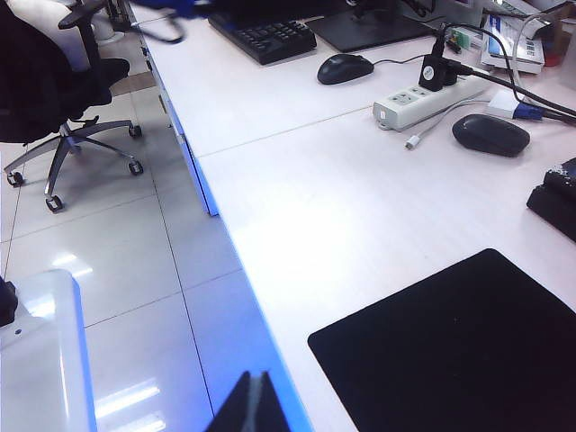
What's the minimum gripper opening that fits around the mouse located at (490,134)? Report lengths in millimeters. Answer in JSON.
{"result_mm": 50}

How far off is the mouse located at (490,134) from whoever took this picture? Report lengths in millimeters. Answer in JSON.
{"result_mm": 544}

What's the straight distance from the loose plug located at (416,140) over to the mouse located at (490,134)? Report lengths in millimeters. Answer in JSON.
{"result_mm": 95}

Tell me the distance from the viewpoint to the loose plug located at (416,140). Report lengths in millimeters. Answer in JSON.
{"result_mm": 585}

